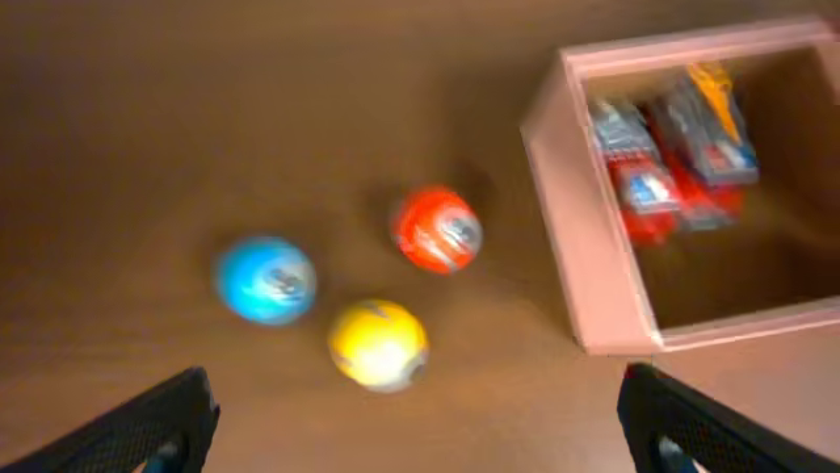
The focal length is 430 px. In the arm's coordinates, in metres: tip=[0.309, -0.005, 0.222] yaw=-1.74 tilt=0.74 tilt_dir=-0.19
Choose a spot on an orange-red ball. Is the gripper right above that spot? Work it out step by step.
Orange-red ball: at (436, 229)
Going straight down, the gripper lands at: (412, 372)
Error right in the picture ≈ 0.015 m
Error up in the picture ≈ 0.095 m
Picture right, in the arm's axes = (cos(yaw), sin(yaw)) = (cos(-1.74), sin(-1.74)) = (-0.168, -0.986)
Picture up, in the arm's axes = (-sin(yaw), cos(yaw)) = (0.986, -0.168)
Move = error right * picture right + error up * picture up = 0.015 * (-0.168, -0.986) + 0.095 * (0.986, -0.168) = (0.091, -0.031) m
Goal = tip + move = (0.309, -0.005) + (0.091, -0.031) = (0.400, -0.036) m
Distance to move = sqrt(0.091^2 + (-0.031)^2) = 0.096 m
Lined up (within 0.02 m)? 0.096 >= 0.02, so no
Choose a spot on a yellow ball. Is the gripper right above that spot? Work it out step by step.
Yellow ball: at (377, 344)
Going straight down, the gripper lands at: (412, 372)
Error right in the picture ≈ -0.022 m
Error up in the picture ≈ 0.018 m
Picture right, in the arm's axes = (cos(yaw), sin(yaw)) = (cos(-1.74), sin(-1.74)) = (-0.168, -0.986)
Picture up, in the arm's axes = (-sin(yaw), cos(yaw)) = (0.986, -0.168)
Move = error right * picture right + error up * picture up = -0.022 * (-0.168, -0.986) + 0.018 * (0.986, -0.168) = (0.021, 0.019) m
Goal = tip + move = (0.309, -0.005) + (0.021, 0.019) = (0.330, 0.014) m
Distance to move = sqrt(0.021^2 + 0.019^2) = 0.028 m
Lined up (within 0.02 m)? 0.028 >= 0.02, so no
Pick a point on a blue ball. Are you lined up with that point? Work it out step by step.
Blue ball: at (264, 279)
Going straight down, the gripper lands at: (412, 372)
Error right in the picture ≈ -0.098 m
Error up in the picture ≈ 0.058 m
Picture right, in the arm's axes = (cos(yaw), sin(yaw)) = (cos(-1.74), sin(-1.74)) = (-0.168, -0.986)
Picture up, in the arm's axes = (-sin(yaw), cos(yaw)) = (0.986, -0.168)
Move = error right * picture right + error up * picture up = -0.098 * (-0.168, -0.986) + 0.058 * (0.986, -0.168) = (0.074, 0.087) m
Goal = tip + move = (0.309, -0.005) + (0.074, 0.087) = (0.383, 0.082) m
Distance to move = sqrt(0.074^2 + 0.087^2) = 0.114 m
Lined up (within 0.02 m)? 0.114 >= 0.02, so no
